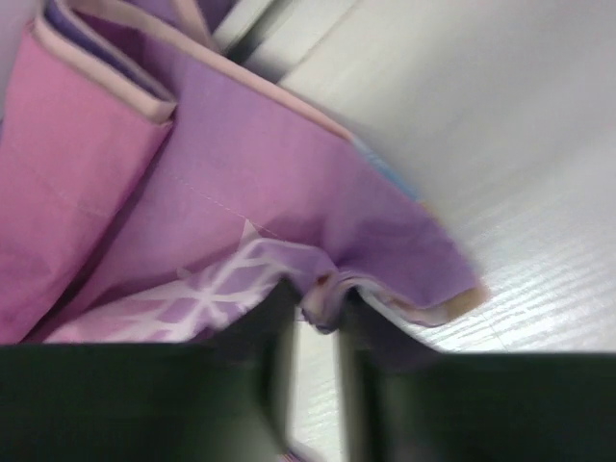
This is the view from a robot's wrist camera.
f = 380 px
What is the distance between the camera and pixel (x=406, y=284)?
Approx. 13.4 centimetres.

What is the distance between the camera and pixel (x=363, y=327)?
Approx. 8.8 centimetres.

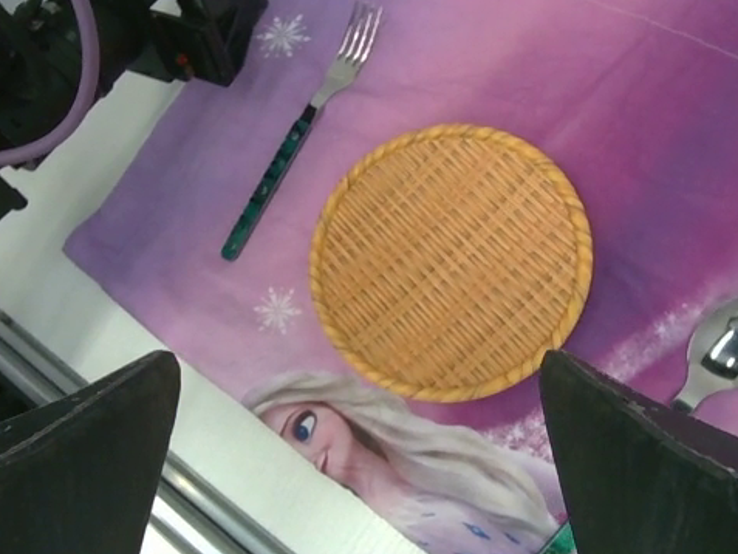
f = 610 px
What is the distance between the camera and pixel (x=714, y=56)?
Approx. 38.3 centimetres.

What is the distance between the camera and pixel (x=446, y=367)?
Approx. 37.0 centimetres.

